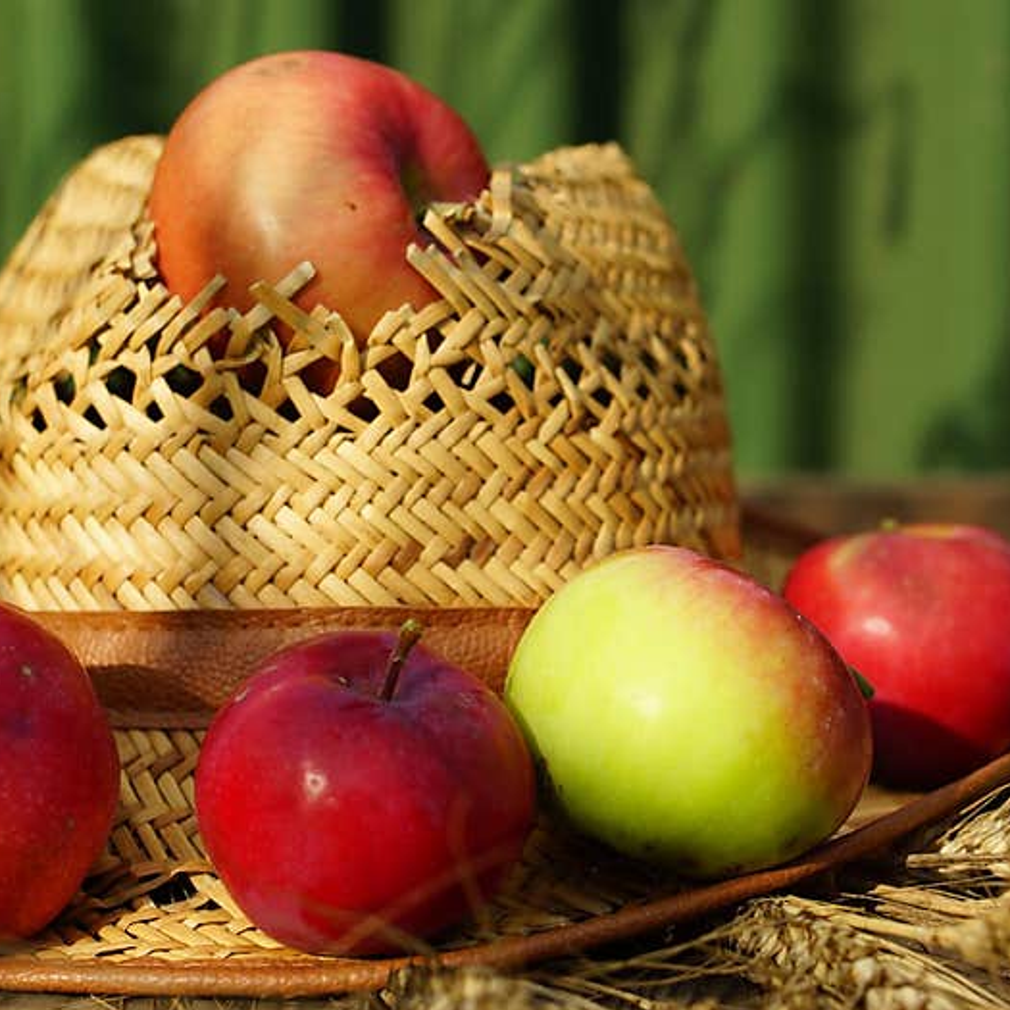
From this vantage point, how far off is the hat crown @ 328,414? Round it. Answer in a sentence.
The depth is 52 centimeters.

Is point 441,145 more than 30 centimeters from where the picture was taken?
Yes

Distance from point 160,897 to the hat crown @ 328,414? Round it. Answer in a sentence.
My estimate is 10 centimeters.

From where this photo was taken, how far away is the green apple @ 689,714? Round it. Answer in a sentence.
It's roughly 50 centimeters from the lens.

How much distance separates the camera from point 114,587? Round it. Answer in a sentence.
That's 53 centimeters.

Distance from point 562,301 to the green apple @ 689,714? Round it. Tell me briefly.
11 centimeters or so.

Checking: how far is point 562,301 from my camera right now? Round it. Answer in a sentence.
I'd say 55 centimeters.

